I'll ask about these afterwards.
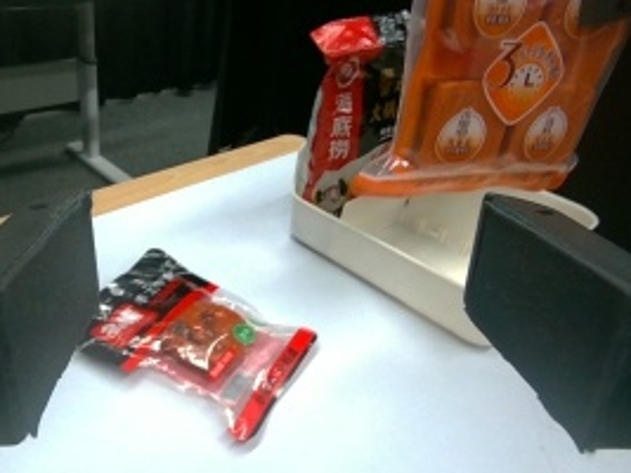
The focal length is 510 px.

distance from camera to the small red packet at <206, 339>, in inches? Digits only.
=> 13.5
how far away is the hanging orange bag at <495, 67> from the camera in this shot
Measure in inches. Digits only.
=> 12.9
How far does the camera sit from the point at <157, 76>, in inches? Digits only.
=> 99.1
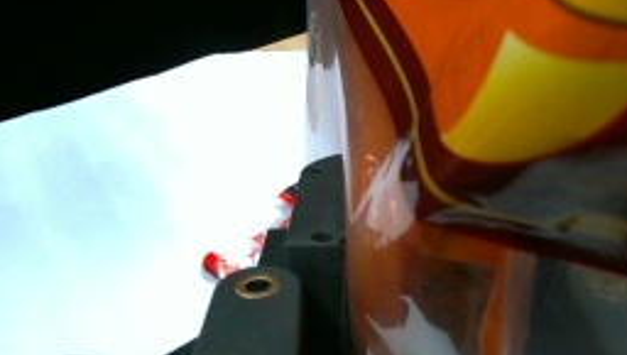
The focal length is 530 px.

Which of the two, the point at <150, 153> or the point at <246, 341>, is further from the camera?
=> point at <150, 153>
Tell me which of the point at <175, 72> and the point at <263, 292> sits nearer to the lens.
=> point at <263, 292>
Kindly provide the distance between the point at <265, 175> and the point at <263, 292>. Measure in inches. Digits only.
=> 16.9
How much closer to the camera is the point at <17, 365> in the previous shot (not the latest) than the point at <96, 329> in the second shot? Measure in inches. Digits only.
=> 12.4
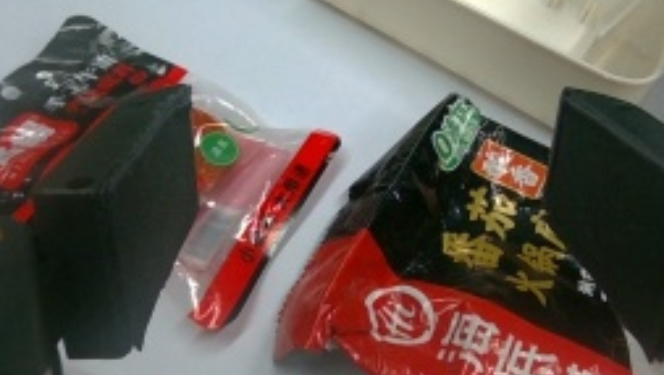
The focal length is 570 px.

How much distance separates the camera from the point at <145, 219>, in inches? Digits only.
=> 3.3
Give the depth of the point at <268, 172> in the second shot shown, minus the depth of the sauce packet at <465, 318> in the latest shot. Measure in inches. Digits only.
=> 12.0
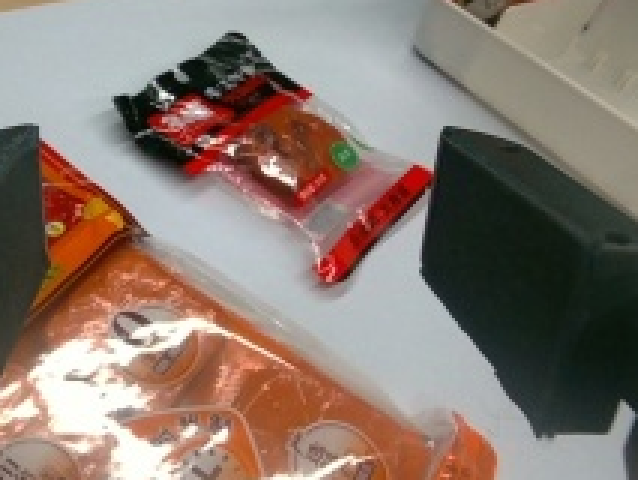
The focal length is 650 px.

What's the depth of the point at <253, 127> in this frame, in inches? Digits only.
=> 13.6
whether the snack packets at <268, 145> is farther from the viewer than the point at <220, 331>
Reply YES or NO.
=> YES.
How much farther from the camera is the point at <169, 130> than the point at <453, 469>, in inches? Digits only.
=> 2.9
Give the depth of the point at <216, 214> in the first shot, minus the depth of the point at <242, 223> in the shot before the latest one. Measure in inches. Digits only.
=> 11.2
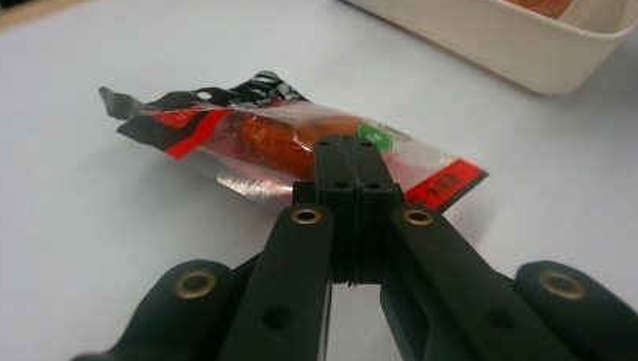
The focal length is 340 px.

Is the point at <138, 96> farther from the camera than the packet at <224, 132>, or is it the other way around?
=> point at <138, 96>
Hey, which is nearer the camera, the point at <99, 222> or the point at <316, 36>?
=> point at <99, 222>
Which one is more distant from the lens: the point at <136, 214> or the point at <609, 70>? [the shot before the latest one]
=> point at <609, 70>
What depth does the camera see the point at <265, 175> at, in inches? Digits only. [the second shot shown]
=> 19.7
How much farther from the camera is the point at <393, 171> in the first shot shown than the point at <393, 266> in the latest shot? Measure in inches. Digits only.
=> 11.2
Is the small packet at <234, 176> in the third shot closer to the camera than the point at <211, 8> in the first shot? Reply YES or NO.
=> YES.
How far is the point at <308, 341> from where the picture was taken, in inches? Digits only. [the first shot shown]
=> 14.9
